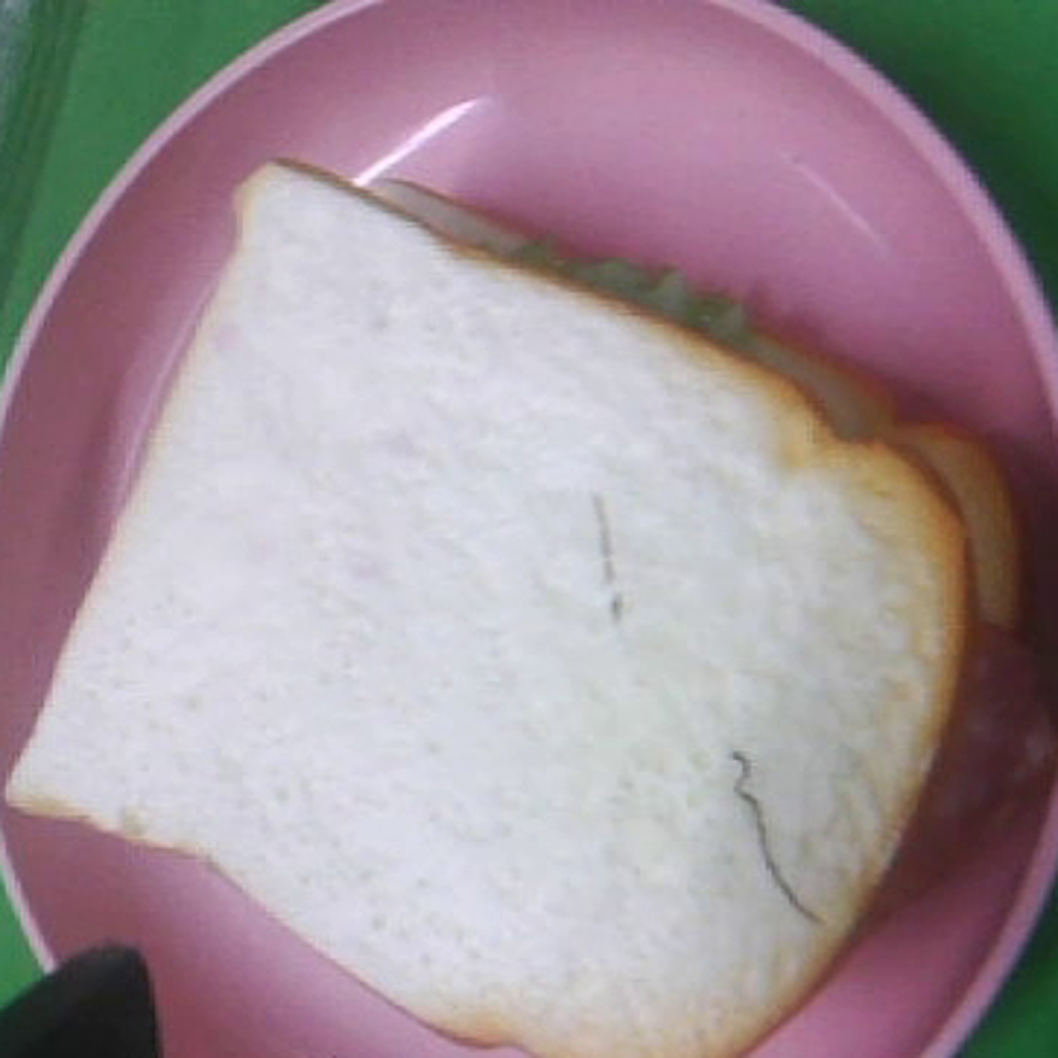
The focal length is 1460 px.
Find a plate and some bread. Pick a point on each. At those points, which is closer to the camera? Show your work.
Plate: pixel (714, 138), depth ≈ 24.0 cm
Bread: pixel (507, 629), depth ≈ 20.6 cm
Comparison: 20.6 < 24.0
Closer: bread
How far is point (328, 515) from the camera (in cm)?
21.7
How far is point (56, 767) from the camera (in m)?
0.236
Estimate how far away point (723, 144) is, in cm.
24.0
